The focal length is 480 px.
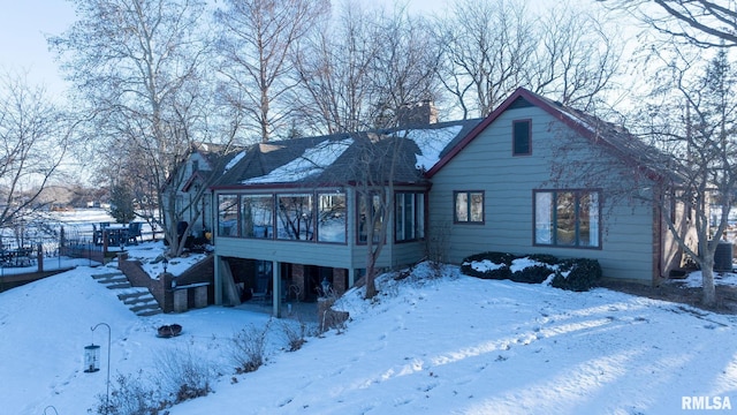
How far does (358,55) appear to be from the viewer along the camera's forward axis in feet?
48.4

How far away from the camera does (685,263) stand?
15164mm

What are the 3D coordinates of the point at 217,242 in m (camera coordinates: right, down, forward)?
(-5.63, 1.31, 17.91)

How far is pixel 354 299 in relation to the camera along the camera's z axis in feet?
40.9

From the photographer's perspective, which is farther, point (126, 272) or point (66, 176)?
point (126, 272)

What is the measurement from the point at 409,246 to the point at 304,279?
454cm

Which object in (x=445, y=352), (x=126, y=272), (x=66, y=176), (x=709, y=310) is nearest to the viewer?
(x=445, y=352)

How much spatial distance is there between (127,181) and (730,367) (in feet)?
84.0

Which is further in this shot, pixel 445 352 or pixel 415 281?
pixel 415 281

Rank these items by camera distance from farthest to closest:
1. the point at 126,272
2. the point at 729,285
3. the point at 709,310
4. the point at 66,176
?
1. the point at 126,272
2. the point at 66,176
3. the point at 729,285
4. the point at 709,310

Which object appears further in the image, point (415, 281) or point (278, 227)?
point (278, 227)

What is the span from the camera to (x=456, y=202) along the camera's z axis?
15.2 metres

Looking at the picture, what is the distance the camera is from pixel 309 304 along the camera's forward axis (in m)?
17.2

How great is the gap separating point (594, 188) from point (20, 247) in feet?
75.9

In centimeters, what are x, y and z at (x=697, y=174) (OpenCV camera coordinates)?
(693, -69, 1014)

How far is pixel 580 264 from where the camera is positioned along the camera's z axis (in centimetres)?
1196

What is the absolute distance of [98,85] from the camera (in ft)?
66.5

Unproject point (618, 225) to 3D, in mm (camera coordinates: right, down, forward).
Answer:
(6452, 460, 12398)

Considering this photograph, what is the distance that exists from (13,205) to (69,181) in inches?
72.2

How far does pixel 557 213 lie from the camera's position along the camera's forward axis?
1333 cm

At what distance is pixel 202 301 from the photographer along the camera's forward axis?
17547 millimetres

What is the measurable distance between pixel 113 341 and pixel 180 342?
1.97 metres

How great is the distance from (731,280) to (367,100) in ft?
38.0
